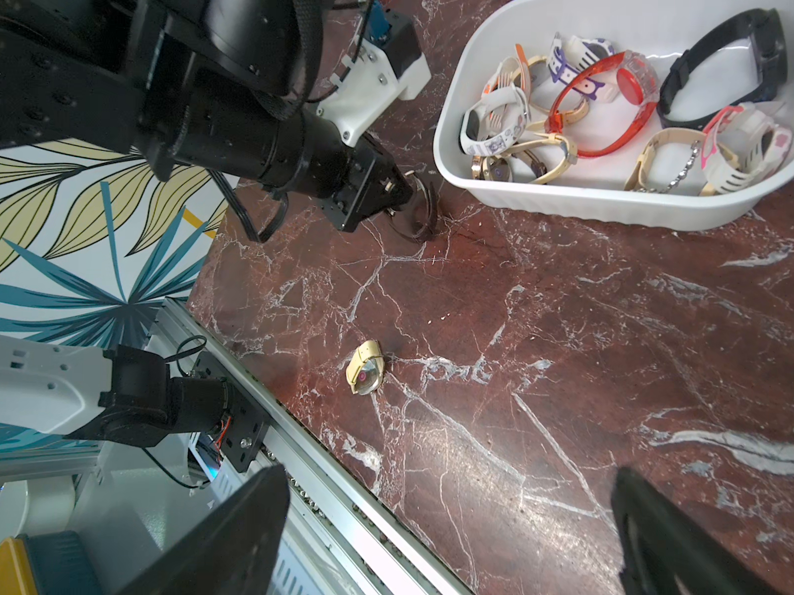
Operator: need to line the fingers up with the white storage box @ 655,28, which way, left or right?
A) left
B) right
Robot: B)
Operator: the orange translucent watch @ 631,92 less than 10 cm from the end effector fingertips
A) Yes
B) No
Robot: B)
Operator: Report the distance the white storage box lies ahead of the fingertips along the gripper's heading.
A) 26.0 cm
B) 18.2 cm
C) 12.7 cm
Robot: A)
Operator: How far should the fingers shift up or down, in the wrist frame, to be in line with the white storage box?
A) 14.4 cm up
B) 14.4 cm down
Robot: A)
